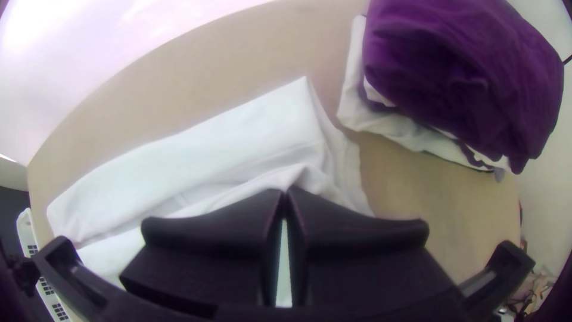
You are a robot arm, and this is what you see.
Prompt: How far from the camera would you say the point at (159, 19) is?
A. 14.0 centimeters
B. 139.5 centimeters
C. 64.9 centimeters
D. 30.2 centimeters
Response: D

Prompt: Along the viewing direction, how far away is the point at (453, 213)?
A. 10.4 centimeters
B. 2.5 centimeters
C. 5.1 centimeters
D. 21.1 centimeters
Response: D

Prompt: Along the viewing direction, how far away is the point at (277, 72)?
A. 15.9 centimeters
B. 25.7 centimeters
Response: B

Prompt: Estimate depth: the point at (177, 16).
A. 61.5 centimeters
B. 126.5 centimeters
C. 30.0 centimeters
D. 259.8 centimeters
Response: C

Prompt: does the camera sit more than 60 centimeters from the point at (204, 11)
A. No
B. Yes
Response: A

Prompt: What's the z-distance of the point at (260, 108) from the camera?
A. 8.1 centimeters
B. 12.9 centimeters
C. 5.0 centimeters
D. 20.6 centimeters
Response: D

Prompt: Distance of the point at (372, 155) from camera < 10 centimeters?
A. No
B. Yes
Response: A

